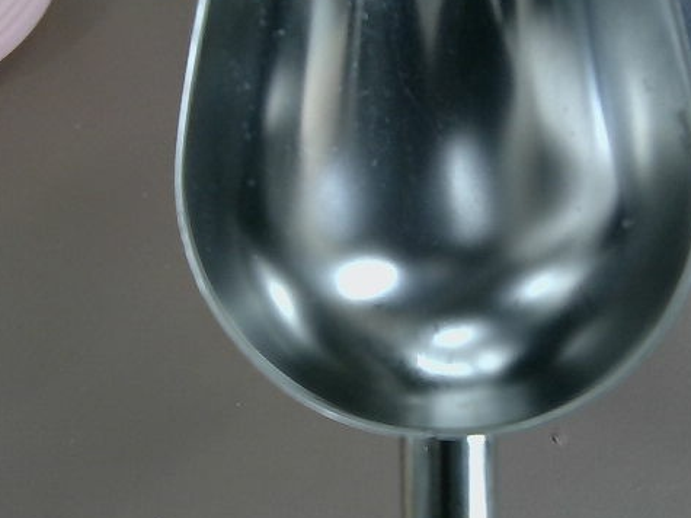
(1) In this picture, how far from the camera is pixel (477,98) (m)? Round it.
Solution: 0.13
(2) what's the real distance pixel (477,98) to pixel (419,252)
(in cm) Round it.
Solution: 3
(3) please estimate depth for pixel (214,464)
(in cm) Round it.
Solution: 32
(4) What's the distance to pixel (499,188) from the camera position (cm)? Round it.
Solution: 13
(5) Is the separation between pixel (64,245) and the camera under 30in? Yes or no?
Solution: yes
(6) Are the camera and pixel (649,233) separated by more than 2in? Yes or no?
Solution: yes
